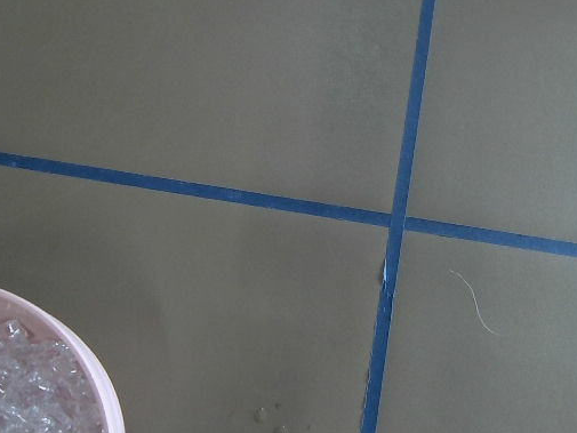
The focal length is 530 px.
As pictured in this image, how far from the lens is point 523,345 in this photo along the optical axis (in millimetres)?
355

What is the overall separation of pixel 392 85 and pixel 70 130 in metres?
0.248

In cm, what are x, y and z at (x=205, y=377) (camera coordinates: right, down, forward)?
(-5.7, 11.0, 36.4)

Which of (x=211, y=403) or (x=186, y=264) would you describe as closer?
(x=211, y=403)

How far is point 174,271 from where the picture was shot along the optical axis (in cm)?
38.2

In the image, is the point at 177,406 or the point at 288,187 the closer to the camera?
the point at 177,406

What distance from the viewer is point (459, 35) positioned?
1.351ft

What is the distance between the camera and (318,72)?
411mm

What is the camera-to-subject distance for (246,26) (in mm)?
424

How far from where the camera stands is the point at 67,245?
0.391 meters

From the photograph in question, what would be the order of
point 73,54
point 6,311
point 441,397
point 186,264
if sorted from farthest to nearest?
1. point 73,54
2. point 186,264
3. point 441,397
4. point 6,311

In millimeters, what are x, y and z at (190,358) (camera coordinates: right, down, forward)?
(-67, 98, 367)

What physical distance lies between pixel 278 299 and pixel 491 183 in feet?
0.585

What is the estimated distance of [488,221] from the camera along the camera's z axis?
0.376 m

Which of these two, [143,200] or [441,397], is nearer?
[441,397]

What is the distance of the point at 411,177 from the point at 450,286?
8.4cm

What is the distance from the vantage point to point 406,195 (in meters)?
0.384

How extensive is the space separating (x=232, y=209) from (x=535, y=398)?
0.248 metres

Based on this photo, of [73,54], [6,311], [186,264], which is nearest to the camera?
[6,311]

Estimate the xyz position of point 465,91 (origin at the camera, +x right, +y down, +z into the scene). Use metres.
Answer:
(0.136, -0.096, 0.401)

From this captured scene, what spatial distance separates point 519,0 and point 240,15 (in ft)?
0.734

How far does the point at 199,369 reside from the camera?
365 millimetres

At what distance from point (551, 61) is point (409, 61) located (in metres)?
0.111
